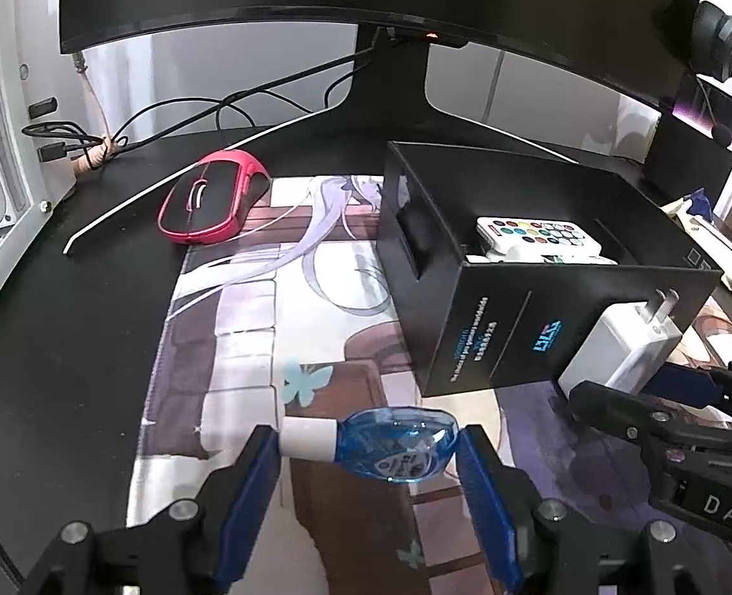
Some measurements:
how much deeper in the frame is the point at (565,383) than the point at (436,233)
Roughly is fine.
0.03 m
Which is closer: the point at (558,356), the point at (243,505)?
the point at (243,505)
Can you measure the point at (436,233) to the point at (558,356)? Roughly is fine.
0.08 m
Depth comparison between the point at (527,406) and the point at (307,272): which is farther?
the point at (307,272)
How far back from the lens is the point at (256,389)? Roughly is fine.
0.17 m
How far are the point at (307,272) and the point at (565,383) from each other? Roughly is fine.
0.16 m
